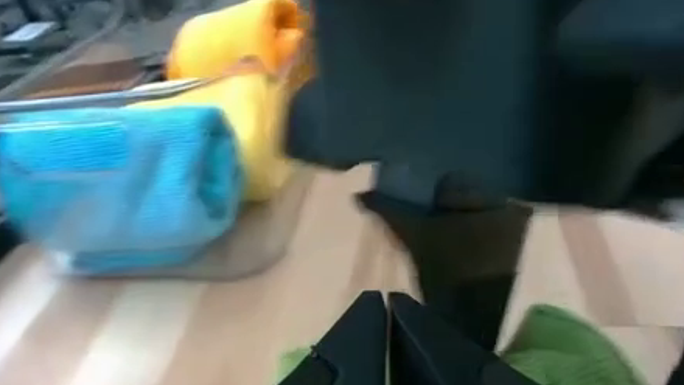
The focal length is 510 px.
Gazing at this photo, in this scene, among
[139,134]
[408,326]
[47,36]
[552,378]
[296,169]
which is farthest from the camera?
[47,36]

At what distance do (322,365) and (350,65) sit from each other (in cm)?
4.7

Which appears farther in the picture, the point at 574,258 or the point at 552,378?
the point at 574,258

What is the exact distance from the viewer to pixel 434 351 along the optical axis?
75 millimetres

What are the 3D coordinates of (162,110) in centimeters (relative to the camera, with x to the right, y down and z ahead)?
(-8.5, -3.8, 24.1)

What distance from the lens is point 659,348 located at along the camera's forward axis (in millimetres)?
190

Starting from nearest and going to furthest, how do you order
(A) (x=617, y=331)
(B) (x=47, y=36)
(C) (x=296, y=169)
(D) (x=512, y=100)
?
(D) (x=512, y=100), (A) (x=617, y=331), (C) (x=296, y=169), (B) (x=47, y=36)

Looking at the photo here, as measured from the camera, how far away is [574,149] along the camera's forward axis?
0.063m

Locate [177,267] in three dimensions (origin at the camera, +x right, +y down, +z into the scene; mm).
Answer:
(-88, 40, 266)

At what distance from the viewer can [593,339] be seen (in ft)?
0.493

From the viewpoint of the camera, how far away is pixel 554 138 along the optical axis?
63 millimetres

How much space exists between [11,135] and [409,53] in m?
0.231

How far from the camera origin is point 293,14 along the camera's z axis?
384 millimetres

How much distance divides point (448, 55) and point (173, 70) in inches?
13.84

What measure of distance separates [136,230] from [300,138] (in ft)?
0.407

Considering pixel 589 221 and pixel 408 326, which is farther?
pixel 589 221

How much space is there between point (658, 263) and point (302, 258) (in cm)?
16.9

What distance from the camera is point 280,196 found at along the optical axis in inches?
12.39

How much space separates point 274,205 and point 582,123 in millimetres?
256

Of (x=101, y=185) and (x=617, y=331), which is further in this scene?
(x=101, y=185)

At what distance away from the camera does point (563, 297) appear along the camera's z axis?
21.8 cm

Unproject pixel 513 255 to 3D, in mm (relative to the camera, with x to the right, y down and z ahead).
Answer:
(56, 21, 163)

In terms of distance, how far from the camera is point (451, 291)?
0.143 m
